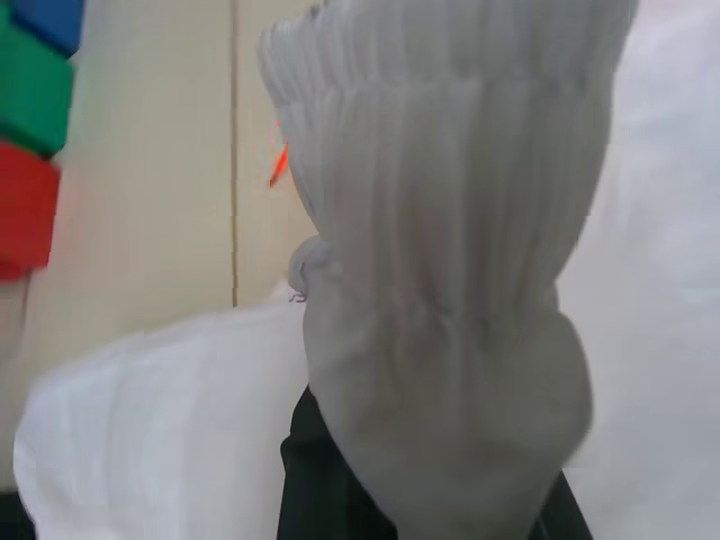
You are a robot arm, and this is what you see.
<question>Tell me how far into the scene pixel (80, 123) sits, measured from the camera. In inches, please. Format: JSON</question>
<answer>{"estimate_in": 17.3}</answer>
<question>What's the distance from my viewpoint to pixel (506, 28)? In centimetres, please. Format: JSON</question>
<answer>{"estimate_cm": 7.5}</answer>
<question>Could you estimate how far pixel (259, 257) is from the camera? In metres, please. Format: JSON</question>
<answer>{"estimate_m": 0.267}</answer>
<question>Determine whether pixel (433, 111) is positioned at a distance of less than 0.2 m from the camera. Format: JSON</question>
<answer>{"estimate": true}</answer>
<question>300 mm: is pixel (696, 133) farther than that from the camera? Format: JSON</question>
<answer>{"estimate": false}</answer>
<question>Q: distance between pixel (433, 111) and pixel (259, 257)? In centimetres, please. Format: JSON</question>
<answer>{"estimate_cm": 20.5}</answer>
